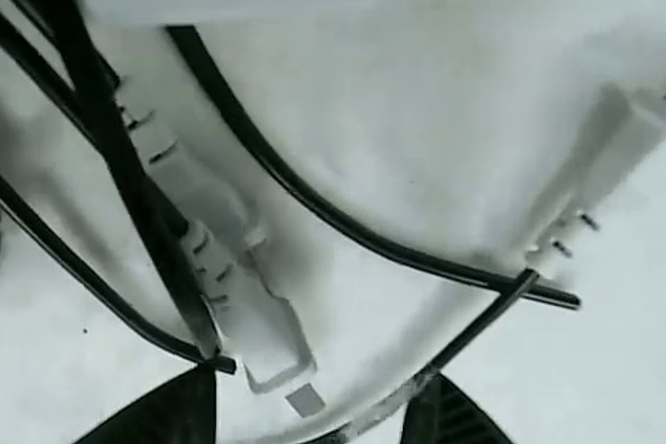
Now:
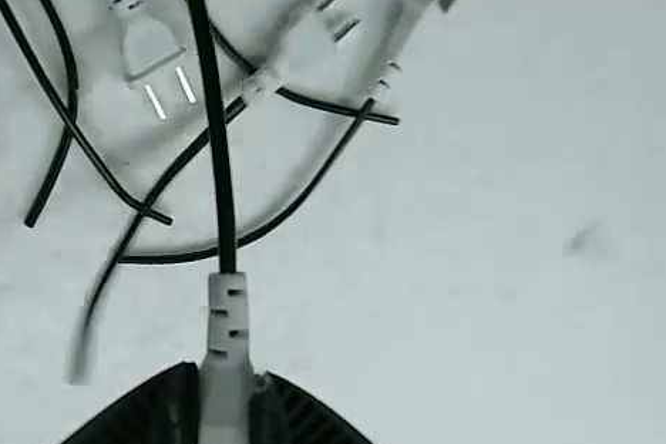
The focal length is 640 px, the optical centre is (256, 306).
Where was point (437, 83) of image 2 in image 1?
[663, 248]
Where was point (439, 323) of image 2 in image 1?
out of view
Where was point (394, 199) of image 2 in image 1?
[545, 416]
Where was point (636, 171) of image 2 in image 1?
out of view
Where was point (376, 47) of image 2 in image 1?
[559, 183]
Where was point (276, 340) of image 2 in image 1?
out of view
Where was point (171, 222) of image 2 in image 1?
hidden
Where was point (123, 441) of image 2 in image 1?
on the gripper
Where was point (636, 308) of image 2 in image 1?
out of view
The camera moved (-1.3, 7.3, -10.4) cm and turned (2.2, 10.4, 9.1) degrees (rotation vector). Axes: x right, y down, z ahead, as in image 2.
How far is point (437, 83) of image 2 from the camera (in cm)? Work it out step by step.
In image 1: (663, 248)
Lens distortion: small
With the camera's turn undone = (663, 248) rotated by (-2.2, -10.4, -9.1) degrees = (504, 228)
Shift in y = 228 - 83 = 145 px
Pixels from centre = 228 - 306 = -78 px
Depth = (focal length * move down - pixels from centre * move ahead) / shift = (640 * 7.3 - (-78) * (-10.4)) / 145 = (4672 - 811.2) / 145 = 3860.8 / 145 = 26.6 cm
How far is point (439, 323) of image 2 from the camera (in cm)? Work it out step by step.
In image 1: out of view, so can't triangulate
Estimated depth ~ 32.0 cm
